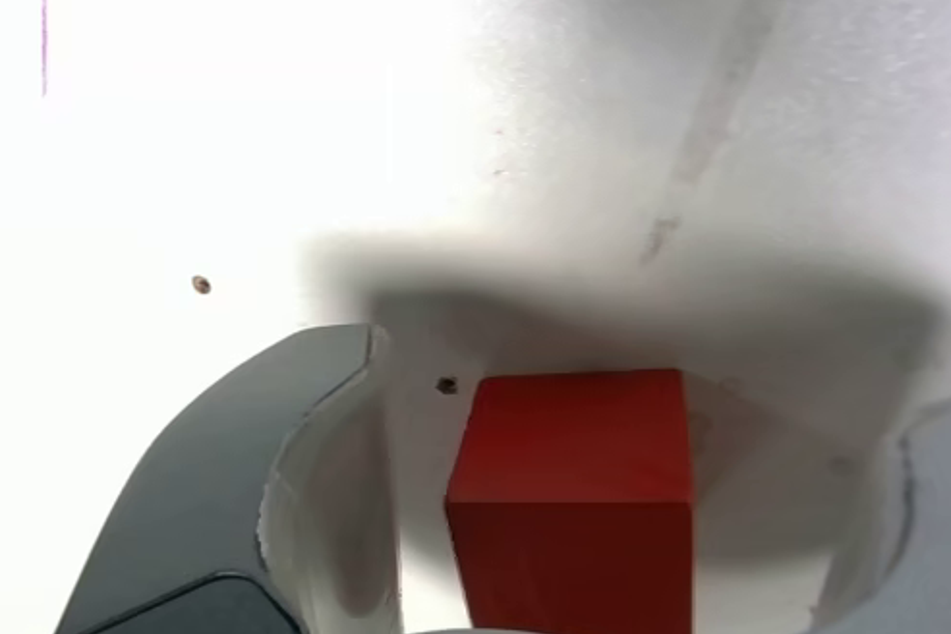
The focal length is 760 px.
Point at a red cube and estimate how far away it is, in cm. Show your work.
Location: (576, 509)
Endpoints: (447, 510), (691, 510)
Span in pixels = 691 - 447 = 244 px
True span ≈ 3.7 cm
Distance from the camera = focal length * true span / span in pixels = 760 * 3.7 / 244 = 11.5 cm
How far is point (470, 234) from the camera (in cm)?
14.3
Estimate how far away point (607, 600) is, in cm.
12.4
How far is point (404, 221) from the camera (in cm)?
14.5
